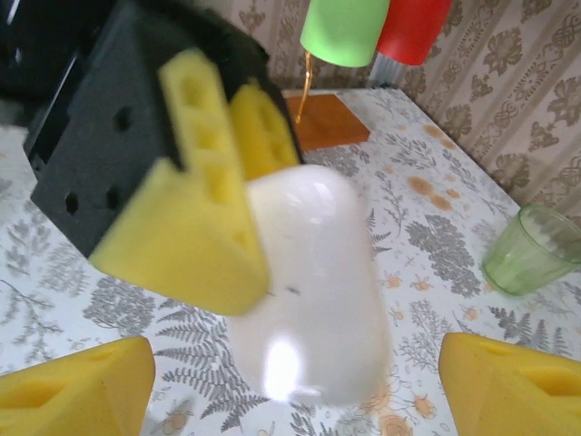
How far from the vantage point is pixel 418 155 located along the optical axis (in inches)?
23.77

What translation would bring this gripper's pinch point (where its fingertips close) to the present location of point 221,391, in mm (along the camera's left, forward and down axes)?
(62, 204, 110)

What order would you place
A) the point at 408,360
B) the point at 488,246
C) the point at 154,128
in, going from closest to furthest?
the point at 154,128 < the point at 408,360 < the point at 488,246

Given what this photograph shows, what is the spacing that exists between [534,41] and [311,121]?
0.36 meters

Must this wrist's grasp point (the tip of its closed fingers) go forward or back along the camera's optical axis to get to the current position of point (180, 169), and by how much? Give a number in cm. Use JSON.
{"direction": "back", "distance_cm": 2.0}

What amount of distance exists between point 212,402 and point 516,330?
342mm

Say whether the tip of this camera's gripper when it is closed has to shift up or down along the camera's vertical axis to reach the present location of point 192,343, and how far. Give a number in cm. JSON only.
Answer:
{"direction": "down", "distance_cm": 7.8}

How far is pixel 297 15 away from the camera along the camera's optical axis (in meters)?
0.65

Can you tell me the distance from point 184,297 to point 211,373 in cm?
25.0

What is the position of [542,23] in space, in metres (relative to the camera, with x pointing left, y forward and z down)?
(-0.368, 0.518, -0.287)

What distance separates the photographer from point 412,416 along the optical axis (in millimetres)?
315

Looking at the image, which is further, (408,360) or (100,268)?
(408,360)

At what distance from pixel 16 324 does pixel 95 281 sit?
67 mm

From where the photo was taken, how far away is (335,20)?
342 mm

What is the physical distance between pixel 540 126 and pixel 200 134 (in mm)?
622

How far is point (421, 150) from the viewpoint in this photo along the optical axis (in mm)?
617

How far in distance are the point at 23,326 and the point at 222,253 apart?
1.044 ft

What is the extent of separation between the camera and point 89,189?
0.270 ft

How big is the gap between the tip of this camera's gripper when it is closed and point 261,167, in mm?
53

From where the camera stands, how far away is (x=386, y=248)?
0.45 meters

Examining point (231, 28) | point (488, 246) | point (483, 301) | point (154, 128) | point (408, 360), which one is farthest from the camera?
point (488, 246)

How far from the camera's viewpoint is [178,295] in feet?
0.28

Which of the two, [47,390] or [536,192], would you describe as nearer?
[47,390]

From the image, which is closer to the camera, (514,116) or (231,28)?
(231,28)

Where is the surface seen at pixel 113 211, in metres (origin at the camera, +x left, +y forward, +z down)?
(0.040, 0.078, -0.001)

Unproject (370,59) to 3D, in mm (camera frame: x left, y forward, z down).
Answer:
(-84, 381, -171)

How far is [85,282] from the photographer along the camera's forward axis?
334 millimetres
